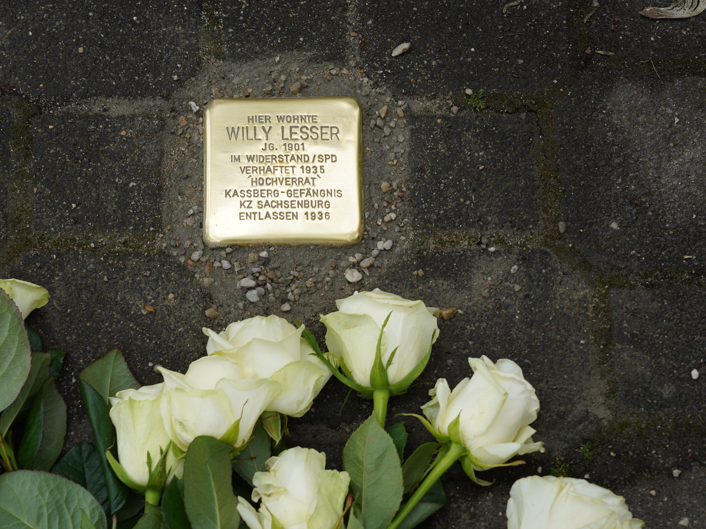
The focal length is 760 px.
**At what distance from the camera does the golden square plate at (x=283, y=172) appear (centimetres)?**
48.2

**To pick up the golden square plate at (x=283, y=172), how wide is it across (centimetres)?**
9.9

